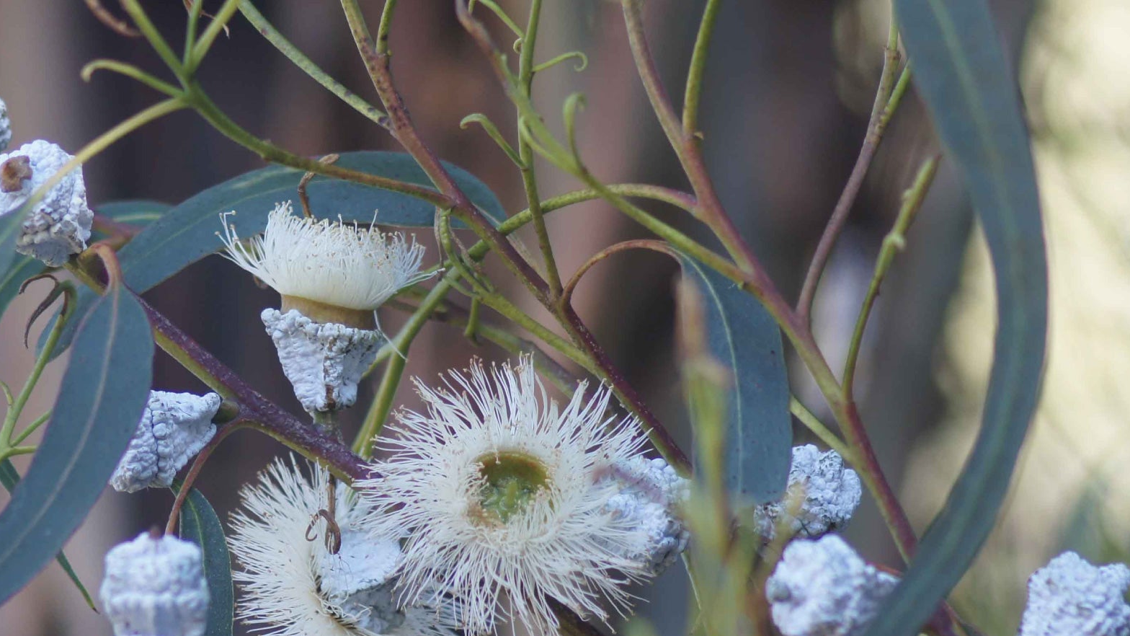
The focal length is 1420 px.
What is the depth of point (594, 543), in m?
0.24
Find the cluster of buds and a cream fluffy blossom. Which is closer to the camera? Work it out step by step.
Cluster of buds: at (150, 634), depth ≈ 18.1 cm
Cream fluffy blossom: at (509, 501), depth ≈ 24.8 cm
Comparison: 18.1 < 24.8
Closer to the camera: cluster of buds
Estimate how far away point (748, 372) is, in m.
0.23
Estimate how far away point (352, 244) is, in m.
0.25
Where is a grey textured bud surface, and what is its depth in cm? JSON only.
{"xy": [1069, 623], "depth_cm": 19.5}
